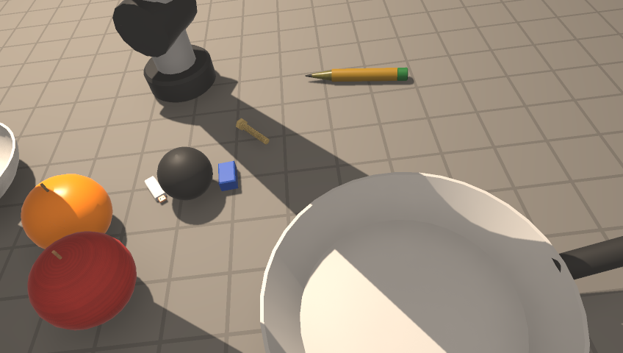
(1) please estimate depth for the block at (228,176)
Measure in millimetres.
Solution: Approx. 455 mm.
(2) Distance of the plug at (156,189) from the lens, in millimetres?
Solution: Approx. 464 mm.
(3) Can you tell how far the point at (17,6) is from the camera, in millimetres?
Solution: Approx. 794 mm.
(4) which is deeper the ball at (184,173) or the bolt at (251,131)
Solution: The bolt.
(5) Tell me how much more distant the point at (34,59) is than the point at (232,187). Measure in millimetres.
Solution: Approx. 213 mm.
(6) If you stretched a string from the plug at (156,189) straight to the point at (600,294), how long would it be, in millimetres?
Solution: Approx. 438 mm.
